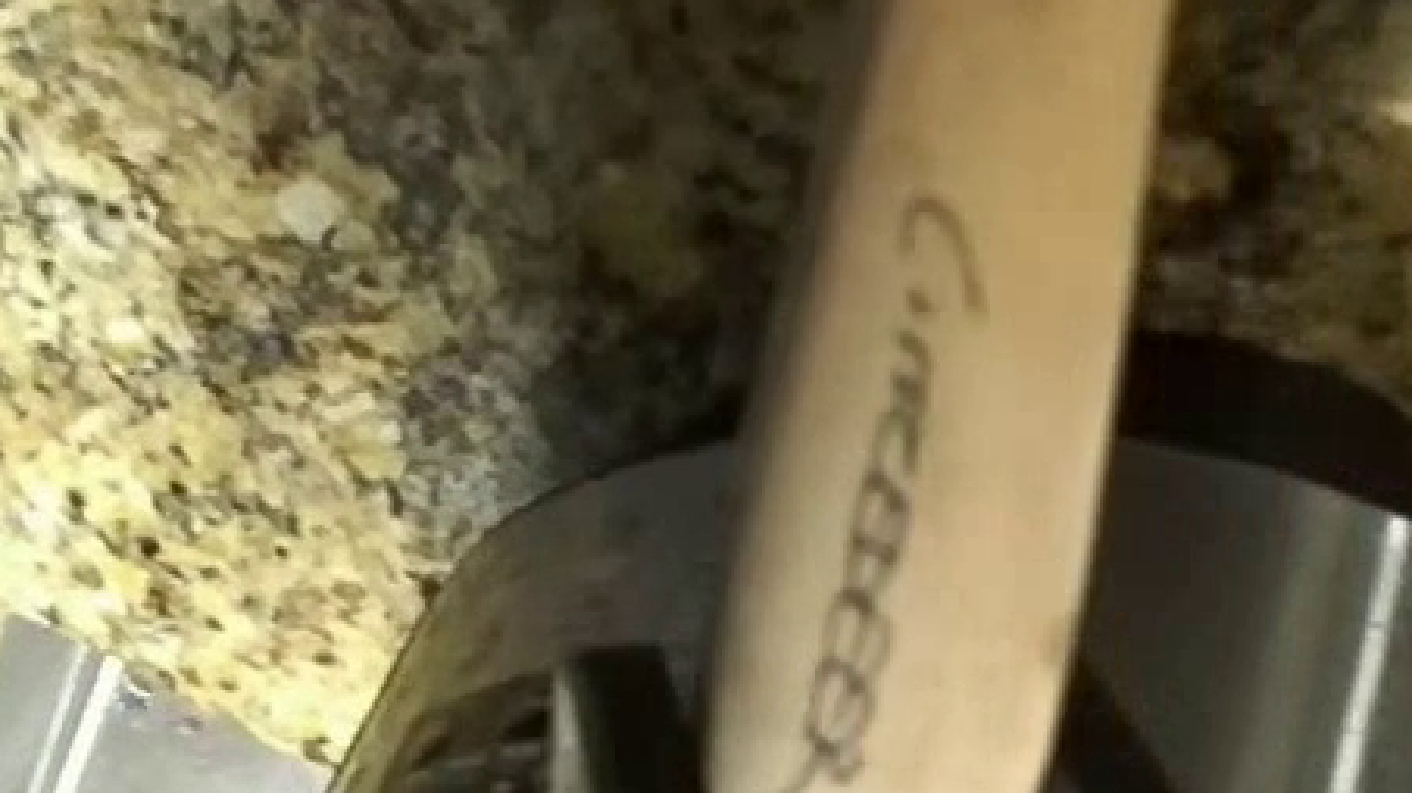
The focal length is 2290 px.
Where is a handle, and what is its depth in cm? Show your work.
Location: (963, 295)
Edge pixels: (801, 235), (1130, 289)
Size in the image = √((1130 − 801)² + (289 − 235)²) = 333 px
Actual size ≈ 2.2 cm
Distance = focal length × actual size ÷ size in the image = 2290 × 2.2 ÷ 333 = 15.1 cm
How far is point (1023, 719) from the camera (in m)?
0.152
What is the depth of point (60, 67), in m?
0.427
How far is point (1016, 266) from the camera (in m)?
0.148
